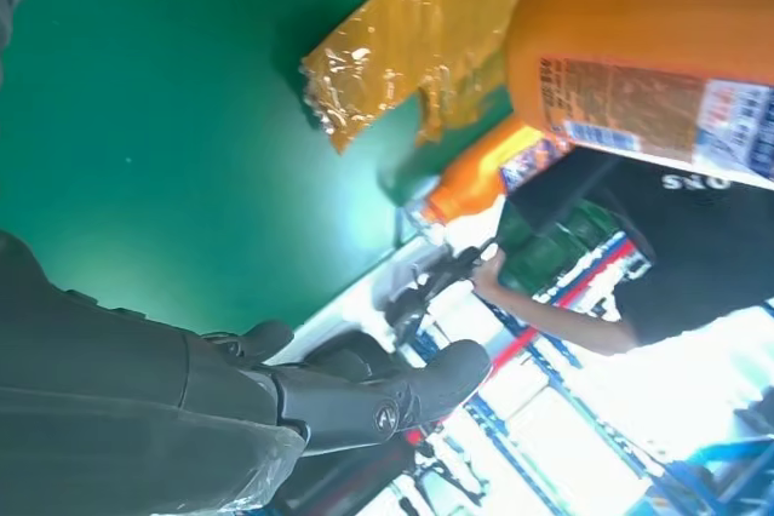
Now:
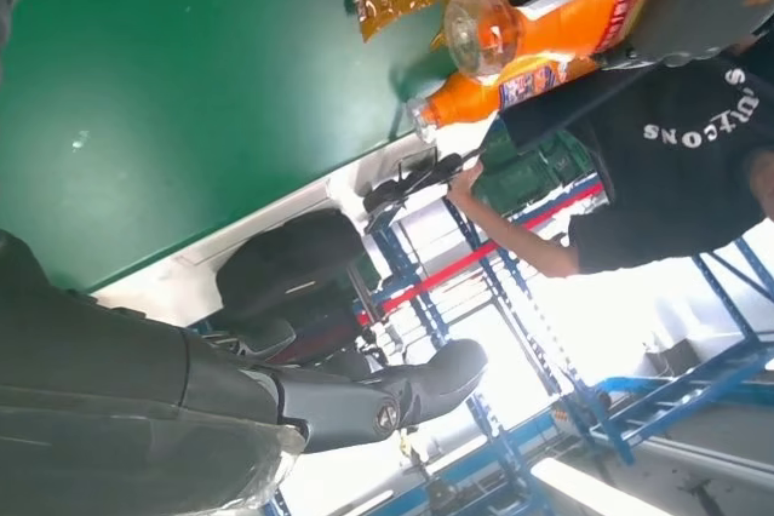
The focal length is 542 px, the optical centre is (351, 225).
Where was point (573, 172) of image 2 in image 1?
[598, 235]
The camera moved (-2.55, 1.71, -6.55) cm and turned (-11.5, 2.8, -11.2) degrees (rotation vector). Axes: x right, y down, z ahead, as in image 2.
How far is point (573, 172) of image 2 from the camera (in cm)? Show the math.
Match in image 1: (598, 235)
Lens distortion: small
Corrected for the turn = (598, 235) rotated by (11.5, -2.8, 11.2) degrees = (573, 172)
Parallax in x = 573 - 573 = 0 px, too small to triangulate
Estimated depth ~ 265.7 cm
